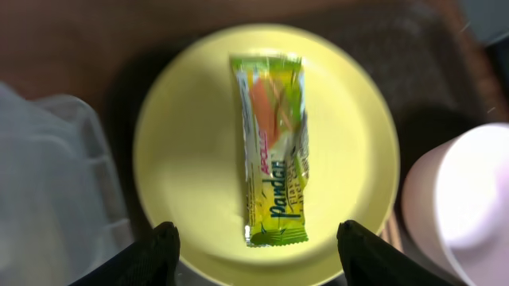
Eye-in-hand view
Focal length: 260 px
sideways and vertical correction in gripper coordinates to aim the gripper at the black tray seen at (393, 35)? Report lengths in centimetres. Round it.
13 centimetres right / 6 centimetres up
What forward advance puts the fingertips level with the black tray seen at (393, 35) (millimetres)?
Around 188 millimetres
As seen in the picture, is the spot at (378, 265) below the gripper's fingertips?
Yes
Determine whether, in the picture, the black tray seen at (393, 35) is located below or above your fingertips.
Above
